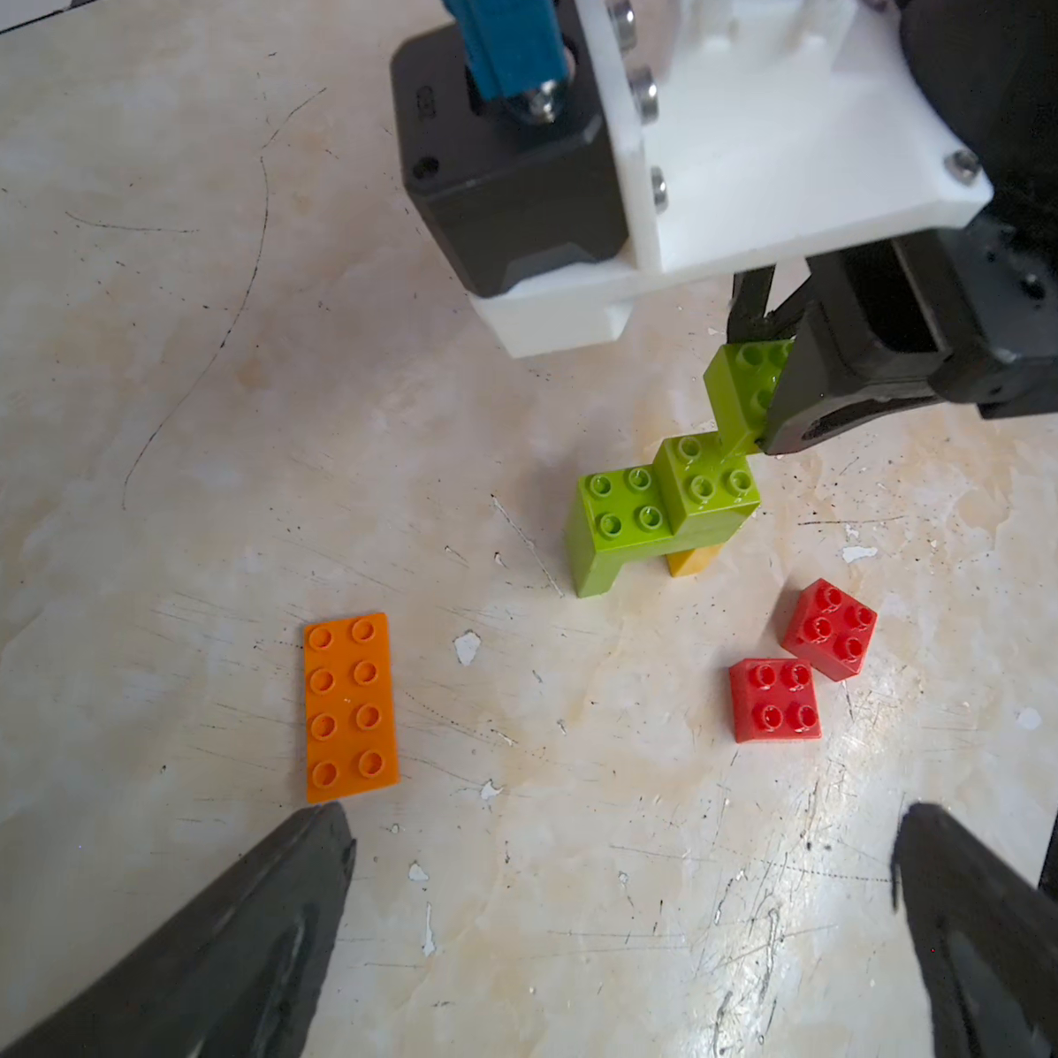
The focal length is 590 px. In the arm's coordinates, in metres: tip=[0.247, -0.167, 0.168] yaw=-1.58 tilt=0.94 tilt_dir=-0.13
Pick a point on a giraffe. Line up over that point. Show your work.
Giraffe: pixel (661, 511)
Spot straight below the gripper: (550, 830)
Offset right in the image ≈ 0.036 m
Offset up in the image ≈ 0.105 m
Image right, in the arm's axes = (cos(yaw), sin(yaw)) = (cos(-1.58), sin(-1.58)) = (-0.009, -1.000)
Image up, in the arm's axes = (-sin(yaw), cos(yaw)) = (1.000, -0.009)
Move = offset right * image right + offset up * image up = 0.036 * (-0.009, -1.000) + 0.105 * (1.000, -0.009) = (0.105, -0.037) m
Goal = tip + move = (0.247, -0.167) + (0.105, -0.037) = (0.352, -0.204) m
Length of the move = sqrt(0.105^2 + (-0.037)^2) = 0.111 m
Lined up to begin with (within 0.02 m)? 0.111 >= 0.02, so no
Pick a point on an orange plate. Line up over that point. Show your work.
Orange plate: pixel (350, 707)
Spot straight below the gripper: (550, 830)
Offset right in the image ≈ -0.080 m
Offset up in the image ≈ 0.040 m
Image right, in the arm's axes = (cos(yaw), sin(yaw)) = (cos(-1.58), sin(-1.58)) = (-0.009, -1.000)
Image up, in the arm's axes = (-sin(yaw), cos(yaw)) = (1.000, -0.009)
Move = offset right * image right + offset up * image up = -0.080 * (-0.009, -1.000) + 0.040 * (1.000, -0.009) = (0.041, 0.080) m
Goal = tip + move = (0.247, -0.167) + (0.041, 0.080) = (0.288, -0.087) m
Length of the move = sqrt(0.041^2 + 0.080^2) = 0.090 m
Lined up to begin with (within 0.02 m)? 0.090 >= 0.02, so no
